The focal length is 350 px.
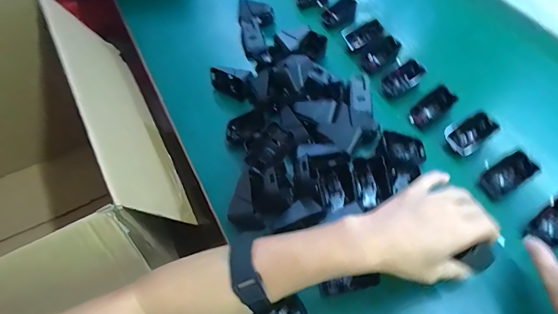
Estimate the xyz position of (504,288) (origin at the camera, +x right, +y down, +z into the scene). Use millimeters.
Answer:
(271, 158, 401)

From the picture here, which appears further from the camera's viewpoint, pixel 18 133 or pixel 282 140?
pixel 18 133

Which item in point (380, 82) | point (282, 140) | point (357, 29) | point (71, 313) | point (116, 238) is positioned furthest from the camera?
point (357, 29)

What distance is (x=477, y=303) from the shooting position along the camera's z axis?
0.408m

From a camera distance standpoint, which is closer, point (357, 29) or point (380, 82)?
point (380, 82)

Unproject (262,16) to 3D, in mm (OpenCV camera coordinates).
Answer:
(-29, -266, 671)

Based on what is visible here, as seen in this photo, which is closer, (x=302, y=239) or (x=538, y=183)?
(x=302, y=239)

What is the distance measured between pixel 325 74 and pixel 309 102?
8.2cm

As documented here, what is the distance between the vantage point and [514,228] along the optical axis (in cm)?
42.9

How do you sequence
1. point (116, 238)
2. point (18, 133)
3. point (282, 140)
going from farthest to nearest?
point (18, 133), point (282, 140), point (116, 238)

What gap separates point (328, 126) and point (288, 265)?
9.38 inches

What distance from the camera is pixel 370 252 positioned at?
30.9 centimetres

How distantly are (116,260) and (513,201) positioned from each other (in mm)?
504

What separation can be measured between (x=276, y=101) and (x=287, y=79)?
0.037m

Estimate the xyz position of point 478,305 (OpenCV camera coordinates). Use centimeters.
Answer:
(24.2, 18.0, 40.7)

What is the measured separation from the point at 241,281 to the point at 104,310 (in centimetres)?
11.5

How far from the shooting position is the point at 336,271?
1.036 feet

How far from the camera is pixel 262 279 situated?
0.323 meters

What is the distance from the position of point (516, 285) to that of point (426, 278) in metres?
0.174

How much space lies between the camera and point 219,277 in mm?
333

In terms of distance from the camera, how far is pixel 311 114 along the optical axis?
1.673 ft

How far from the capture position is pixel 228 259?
13.61 inches

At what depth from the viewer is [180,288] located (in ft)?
1.085
